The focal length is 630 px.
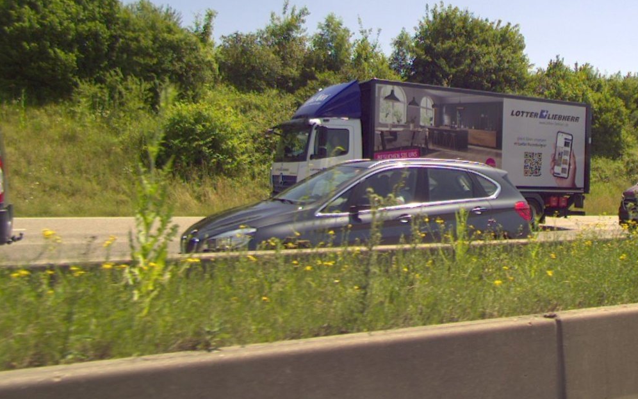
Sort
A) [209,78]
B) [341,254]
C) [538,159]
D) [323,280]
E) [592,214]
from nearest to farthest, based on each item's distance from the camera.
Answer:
[323,280]
[341,254]
[592,214]
[538,159]
[209,78]

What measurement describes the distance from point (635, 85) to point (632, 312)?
46976mm

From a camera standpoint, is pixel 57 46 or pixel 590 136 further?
pixel 57 46

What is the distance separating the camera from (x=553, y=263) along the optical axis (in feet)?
12.8

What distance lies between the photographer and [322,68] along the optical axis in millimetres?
31058

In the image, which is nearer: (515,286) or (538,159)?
(515,286)

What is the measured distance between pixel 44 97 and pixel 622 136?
32538 mm

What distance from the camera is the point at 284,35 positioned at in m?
34.7

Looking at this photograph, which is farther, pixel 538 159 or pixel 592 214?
pixel 538 159

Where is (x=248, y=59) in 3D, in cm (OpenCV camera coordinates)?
(-345, -679, 3249)

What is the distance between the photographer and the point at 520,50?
3676cm

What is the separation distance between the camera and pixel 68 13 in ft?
94.5

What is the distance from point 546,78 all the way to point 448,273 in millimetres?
40478

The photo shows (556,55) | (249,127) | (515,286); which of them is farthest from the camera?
(556,55)

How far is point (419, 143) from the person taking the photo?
15.6 metres

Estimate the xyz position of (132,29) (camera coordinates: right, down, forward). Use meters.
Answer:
(-8.19, -7.34, 29.61)

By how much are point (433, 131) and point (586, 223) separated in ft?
38.1

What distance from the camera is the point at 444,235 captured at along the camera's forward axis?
4341 millimetres

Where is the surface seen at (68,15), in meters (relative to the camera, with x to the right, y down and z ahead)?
(-10.58, -7.61, 28.72)

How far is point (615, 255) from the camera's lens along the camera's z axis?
4055 mm

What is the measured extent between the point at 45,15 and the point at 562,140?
21479 millimetres

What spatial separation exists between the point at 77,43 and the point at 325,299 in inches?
1114

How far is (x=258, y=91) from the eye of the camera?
31.4 m
